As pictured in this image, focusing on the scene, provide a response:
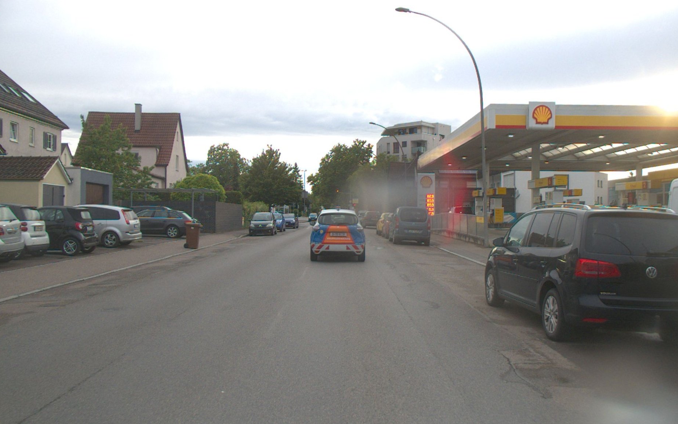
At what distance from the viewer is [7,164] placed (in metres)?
27.9

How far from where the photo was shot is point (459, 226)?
3339 cm

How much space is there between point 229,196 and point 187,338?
1647 inches

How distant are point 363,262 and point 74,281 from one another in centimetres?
781

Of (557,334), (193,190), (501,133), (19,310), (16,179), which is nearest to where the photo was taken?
(557,334)

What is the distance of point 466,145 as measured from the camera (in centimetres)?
3489

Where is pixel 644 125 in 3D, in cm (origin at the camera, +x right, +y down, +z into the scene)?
(1401, -379, 2692)

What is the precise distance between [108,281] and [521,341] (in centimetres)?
1048

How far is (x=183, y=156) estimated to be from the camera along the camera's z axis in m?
61.2

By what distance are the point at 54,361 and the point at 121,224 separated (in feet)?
57.6

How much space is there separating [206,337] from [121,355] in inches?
47.1

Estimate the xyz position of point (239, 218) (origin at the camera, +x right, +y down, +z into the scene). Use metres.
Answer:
(-7.85, 0.44, 46.53)

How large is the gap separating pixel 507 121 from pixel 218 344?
890 inches

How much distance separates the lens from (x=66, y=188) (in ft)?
96.7

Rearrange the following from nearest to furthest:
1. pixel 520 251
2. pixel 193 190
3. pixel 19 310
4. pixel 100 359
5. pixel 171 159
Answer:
pixel 100 359 → pixel 520 251 → pixel 19 310 → pixel 193 190 → pixel 171 159

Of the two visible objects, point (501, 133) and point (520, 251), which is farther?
point (501, 133)

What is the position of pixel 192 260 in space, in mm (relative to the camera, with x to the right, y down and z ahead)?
(-4915, 1544, 19889)

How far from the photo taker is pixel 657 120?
1061 inches

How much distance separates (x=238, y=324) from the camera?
824cm

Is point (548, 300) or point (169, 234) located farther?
point (169, 234)

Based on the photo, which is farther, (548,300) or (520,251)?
(520,251)

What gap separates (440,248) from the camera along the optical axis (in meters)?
26.2

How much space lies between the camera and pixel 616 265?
263 inches
